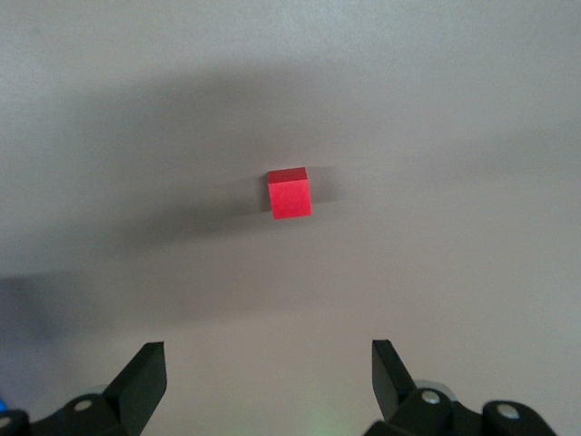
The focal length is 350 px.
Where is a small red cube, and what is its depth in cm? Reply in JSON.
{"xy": [289, 191], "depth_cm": 30.9}
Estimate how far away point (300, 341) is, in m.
0.430
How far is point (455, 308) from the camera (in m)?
0.416
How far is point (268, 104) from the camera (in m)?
0.307
